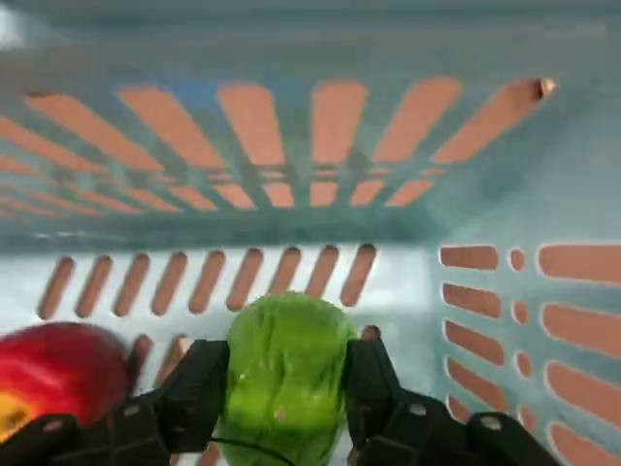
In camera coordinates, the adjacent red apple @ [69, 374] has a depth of 6.3 inches.
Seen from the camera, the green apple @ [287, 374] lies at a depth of 4.8 inches.
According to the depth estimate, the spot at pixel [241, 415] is 4.7 inches from the camera.
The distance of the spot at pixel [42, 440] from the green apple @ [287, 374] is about 2.6 inches.
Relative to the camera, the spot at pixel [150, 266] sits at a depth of 8.5 inches.
